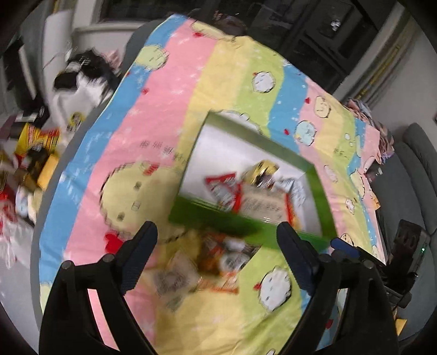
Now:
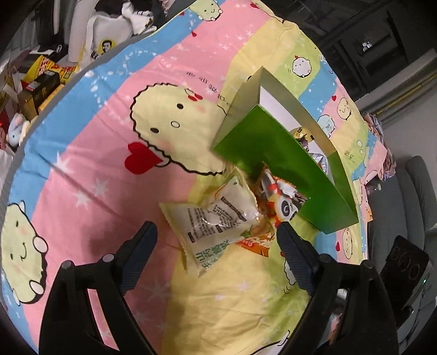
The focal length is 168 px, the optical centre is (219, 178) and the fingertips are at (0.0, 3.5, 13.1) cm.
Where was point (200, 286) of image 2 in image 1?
[178, 322]
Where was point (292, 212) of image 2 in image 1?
[239, 264]
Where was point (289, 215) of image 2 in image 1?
[236, 267]
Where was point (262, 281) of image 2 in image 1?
[236, 313]
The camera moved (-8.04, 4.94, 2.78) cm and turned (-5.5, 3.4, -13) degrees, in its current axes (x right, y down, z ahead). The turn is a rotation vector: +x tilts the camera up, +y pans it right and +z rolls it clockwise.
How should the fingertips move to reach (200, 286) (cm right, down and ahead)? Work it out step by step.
Same point in image 1: (178, 322)
Lens distortion: too large to triangulate
Depth by eye ≈ 13.0 cm
Right of the camera ≈ -1.7 cm
Down from the camera ≈ 9.9 cm
Offset = (right, down, depth) - fingertips = (-1.7, 9.9, 13.0) - (0.0, 3.5, 13.1) = (-1.7, 6.4, -0.1) cm
Would closing now pinch that exact spot? no
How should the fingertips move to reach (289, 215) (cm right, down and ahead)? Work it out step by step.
Same point in image 1: (236, 267)
Lens distortion: too large to triangulate
Depth by eye ≈ 15.0 cm
Right of the camera ≈ 6.8 cm
Down from the camera ≈ 3.6 cm
Offset = (right, down, depth) - fingertips = (6.8, 3.6, 15.0) - (0.0, 3.5, 13.1) = (6.8, 0.1, 1.9) cm
Would closing now pinch that exact spot? no
